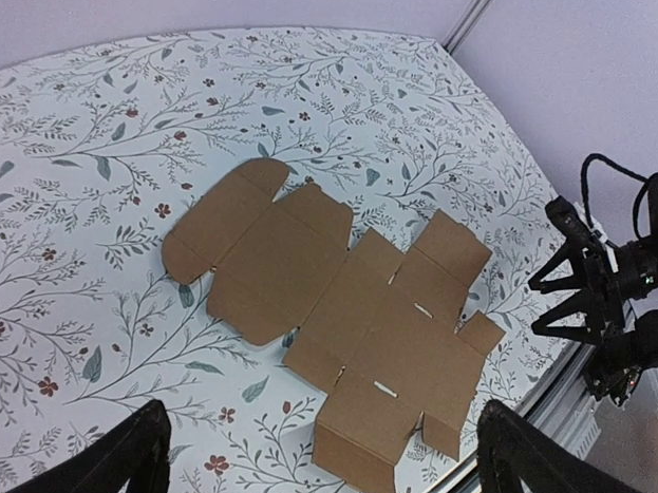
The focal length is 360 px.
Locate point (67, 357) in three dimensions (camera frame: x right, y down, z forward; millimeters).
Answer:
(-230, 99, 249)

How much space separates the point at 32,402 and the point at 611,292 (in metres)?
0.54

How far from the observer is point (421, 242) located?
17.46 inches

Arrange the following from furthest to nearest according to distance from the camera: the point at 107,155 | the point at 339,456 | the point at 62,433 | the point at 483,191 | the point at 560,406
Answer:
the point at 483,191, the point at 560,406, the point at 107,155, the point at 339,456, the point at 62,433

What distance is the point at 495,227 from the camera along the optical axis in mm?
519

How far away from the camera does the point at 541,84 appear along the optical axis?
65.7 cm

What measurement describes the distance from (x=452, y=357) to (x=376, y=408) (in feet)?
0.38

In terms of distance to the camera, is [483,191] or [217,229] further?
[483,191]

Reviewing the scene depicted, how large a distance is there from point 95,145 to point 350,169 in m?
0.32

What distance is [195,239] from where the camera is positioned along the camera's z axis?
1.121 feet

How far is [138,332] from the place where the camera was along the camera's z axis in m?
0.28

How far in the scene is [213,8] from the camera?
470 millimetres

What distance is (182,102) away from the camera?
411mm

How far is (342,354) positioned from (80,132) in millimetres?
391

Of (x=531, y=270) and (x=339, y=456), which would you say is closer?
(x=339, y=456)

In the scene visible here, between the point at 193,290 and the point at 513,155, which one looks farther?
the point at 513,155

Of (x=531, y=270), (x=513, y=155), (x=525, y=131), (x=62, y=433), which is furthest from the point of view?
(x=525, y=131)

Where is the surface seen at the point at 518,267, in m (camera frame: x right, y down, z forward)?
(0.289, 0.033, 0.499)

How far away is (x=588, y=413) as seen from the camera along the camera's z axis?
42.9cm

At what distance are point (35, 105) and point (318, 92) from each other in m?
0.41

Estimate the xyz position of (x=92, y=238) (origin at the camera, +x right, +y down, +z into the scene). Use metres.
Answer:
(-0.233, -0.008, 0.302)

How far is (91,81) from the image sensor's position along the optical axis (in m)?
0.38

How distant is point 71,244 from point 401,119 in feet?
1.63
